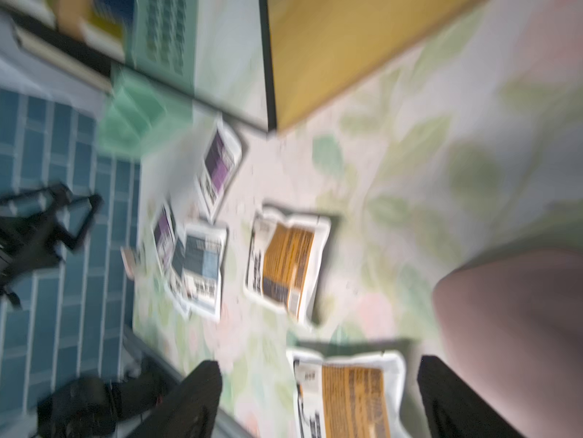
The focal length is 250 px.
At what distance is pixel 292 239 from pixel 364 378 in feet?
0.424

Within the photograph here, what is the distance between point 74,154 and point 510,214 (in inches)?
34.61

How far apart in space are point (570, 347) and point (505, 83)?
0.448 ft

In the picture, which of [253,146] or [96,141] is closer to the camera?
[253,146]

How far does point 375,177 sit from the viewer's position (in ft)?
0.653

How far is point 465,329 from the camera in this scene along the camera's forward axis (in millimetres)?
132

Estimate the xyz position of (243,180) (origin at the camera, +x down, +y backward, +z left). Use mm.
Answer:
(-49, -348, 65)

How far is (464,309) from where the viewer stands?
134mm

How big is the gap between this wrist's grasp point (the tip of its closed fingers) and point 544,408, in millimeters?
104

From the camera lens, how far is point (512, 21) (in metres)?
0.141

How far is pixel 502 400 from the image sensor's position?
0.108 meters

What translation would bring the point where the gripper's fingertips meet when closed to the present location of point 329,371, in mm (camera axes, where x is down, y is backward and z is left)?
(66, -107, -23)

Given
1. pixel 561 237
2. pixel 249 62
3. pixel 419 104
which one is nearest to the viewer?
pixel 561 237

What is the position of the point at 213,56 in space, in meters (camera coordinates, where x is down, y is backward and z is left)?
(-0.261, -0.445, 0.132)

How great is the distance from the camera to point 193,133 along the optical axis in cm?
49.3

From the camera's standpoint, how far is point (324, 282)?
22.9 cm

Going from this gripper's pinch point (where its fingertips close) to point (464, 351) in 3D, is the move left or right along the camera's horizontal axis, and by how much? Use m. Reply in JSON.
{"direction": "right", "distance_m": 0.090}

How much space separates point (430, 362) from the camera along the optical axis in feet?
0.272

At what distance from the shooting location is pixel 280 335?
26.7 cm

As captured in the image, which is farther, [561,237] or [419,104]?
[419,104]

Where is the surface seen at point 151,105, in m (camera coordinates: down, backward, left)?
(-0.187, -0.466, 0.246)

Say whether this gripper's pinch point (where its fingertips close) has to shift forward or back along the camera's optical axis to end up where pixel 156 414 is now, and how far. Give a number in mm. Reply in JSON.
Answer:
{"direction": "back", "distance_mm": 24}

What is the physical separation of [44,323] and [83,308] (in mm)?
69

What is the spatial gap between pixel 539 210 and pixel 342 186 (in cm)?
13.5

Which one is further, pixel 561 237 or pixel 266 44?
pixel 266 44

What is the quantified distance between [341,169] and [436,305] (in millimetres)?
129

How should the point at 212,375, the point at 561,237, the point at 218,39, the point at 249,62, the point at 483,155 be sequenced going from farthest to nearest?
the point at 218,39, the point at 249,62, the point at 483,155, the point at 561,237, the point at 212,375
